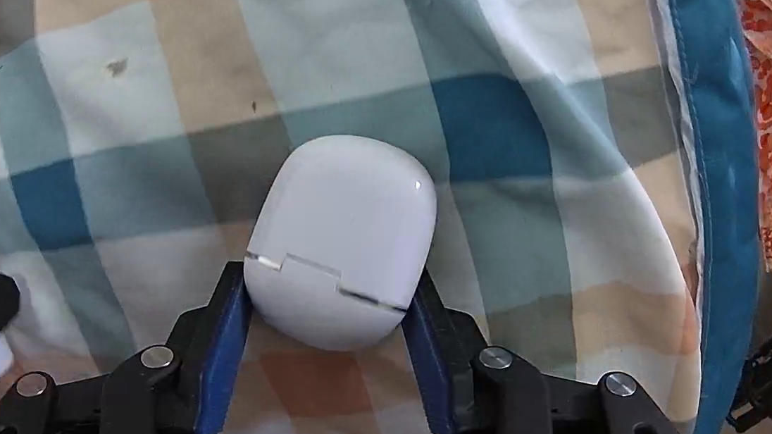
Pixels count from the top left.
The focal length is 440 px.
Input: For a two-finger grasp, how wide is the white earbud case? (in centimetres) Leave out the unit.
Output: 4.1
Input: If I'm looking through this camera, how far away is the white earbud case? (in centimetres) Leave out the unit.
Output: 9.8
